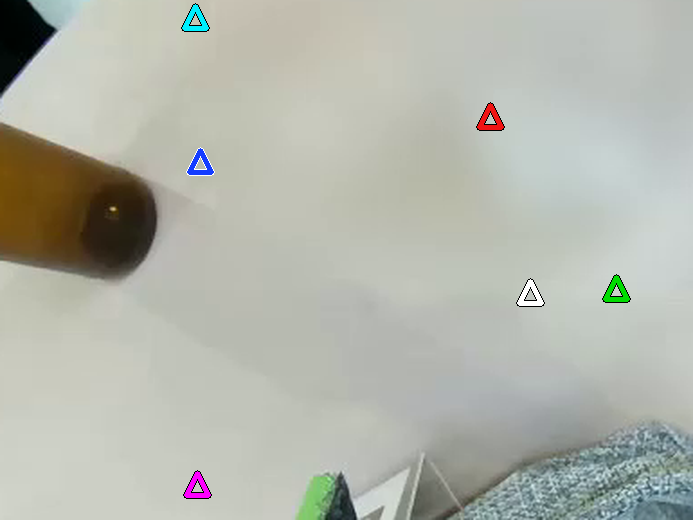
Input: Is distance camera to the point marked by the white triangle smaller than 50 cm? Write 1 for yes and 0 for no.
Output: 1
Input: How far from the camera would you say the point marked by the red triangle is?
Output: Around 25.3 cm.
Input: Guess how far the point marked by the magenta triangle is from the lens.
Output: Around 27.8 cm.
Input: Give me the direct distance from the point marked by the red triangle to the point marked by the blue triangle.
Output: Around 13.5 cm.
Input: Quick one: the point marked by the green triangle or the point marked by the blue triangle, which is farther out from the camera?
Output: The point marked by the blue triangle.
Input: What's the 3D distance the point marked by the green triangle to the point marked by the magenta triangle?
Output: Around 19.8 cm.
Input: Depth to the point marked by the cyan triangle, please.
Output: Around 31.6 cm.
